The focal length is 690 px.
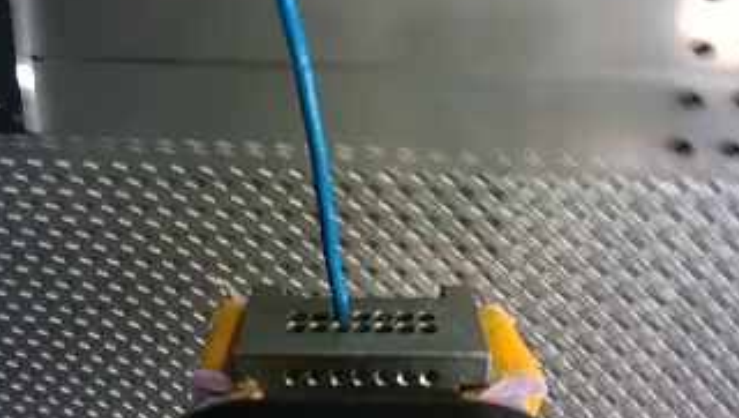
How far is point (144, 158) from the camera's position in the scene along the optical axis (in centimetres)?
46.2

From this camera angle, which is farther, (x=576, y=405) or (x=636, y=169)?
(x=576, y=405)

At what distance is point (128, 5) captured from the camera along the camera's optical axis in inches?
17.00

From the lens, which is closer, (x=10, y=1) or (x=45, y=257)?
(x=10, y=1)

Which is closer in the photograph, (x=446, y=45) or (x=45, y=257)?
(x=446, y=45)

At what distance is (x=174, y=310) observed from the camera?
499mm

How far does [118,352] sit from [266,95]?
0.744 ft

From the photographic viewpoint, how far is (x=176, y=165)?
46.2 cm

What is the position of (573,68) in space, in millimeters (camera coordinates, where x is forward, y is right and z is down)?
(420, 122, -84)

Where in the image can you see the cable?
[310, 123]

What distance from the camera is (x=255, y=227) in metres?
0.47

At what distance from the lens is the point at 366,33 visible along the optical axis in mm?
424

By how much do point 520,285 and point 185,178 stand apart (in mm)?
236

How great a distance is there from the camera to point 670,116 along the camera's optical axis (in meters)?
0.42

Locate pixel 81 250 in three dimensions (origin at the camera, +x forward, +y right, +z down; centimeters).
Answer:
(48.8, -20.3, 2.9)

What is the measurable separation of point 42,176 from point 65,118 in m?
0.05

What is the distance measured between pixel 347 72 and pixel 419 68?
0.04 metres

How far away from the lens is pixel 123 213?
476 millimetres

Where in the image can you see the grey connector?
(363, 356)
